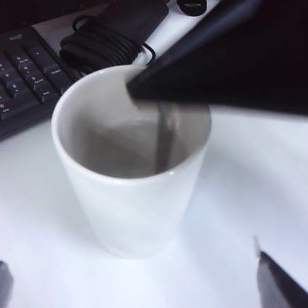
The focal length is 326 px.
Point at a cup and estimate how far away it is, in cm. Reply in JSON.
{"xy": [135, 200], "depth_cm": 16.1}
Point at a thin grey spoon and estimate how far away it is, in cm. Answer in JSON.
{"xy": [163, 139], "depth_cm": 22.8}
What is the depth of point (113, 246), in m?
0.232
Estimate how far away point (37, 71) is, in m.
0.335
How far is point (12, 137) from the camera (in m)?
0.316
